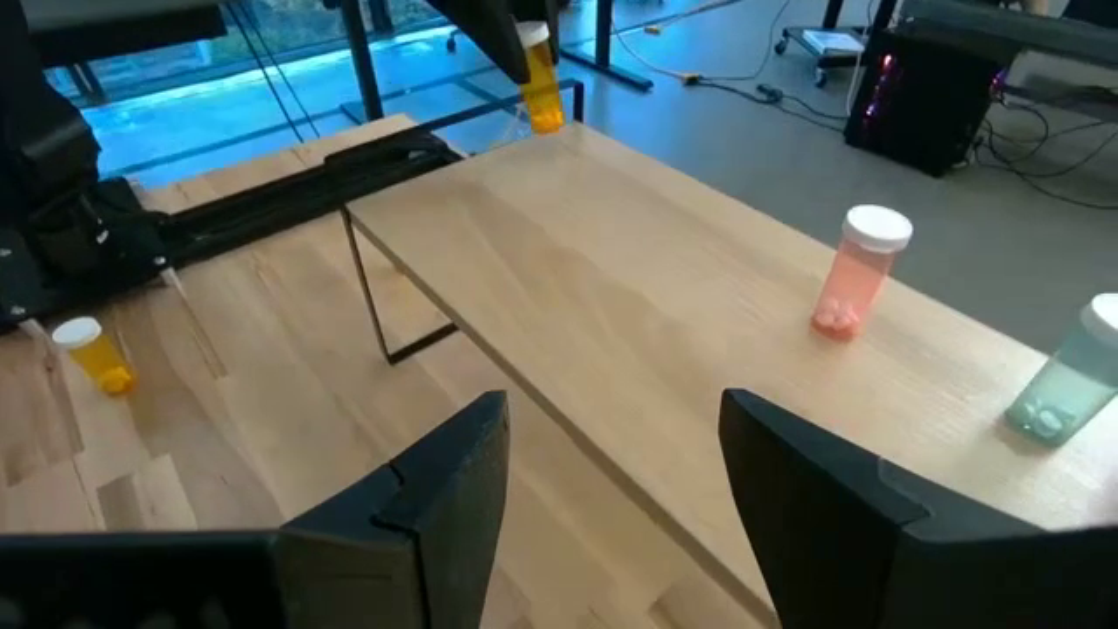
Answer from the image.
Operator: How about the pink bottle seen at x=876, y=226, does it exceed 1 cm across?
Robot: Yep
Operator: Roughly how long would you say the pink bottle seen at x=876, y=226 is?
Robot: 6.5 cm
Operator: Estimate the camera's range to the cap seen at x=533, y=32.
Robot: 35.1 cm
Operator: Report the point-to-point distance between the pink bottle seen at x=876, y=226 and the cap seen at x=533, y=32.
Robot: 23.5 cm
